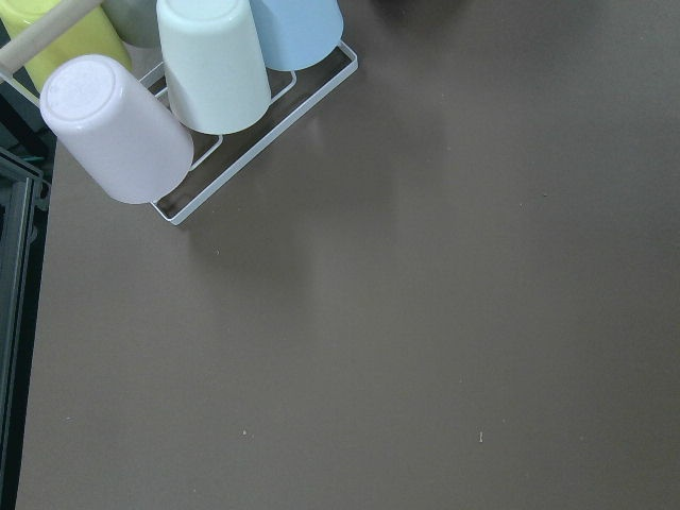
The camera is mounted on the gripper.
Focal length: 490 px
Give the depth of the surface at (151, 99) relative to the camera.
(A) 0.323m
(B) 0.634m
(A)
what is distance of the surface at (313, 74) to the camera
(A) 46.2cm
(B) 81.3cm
(A)
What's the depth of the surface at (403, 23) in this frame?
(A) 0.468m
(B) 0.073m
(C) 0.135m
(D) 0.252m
(A)
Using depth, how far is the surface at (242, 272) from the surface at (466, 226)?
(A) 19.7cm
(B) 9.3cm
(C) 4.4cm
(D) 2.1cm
(A)
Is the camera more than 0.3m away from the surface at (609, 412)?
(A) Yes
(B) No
(A)
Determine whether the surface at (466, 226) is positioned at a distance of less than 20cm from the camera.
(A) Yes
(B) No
(B)
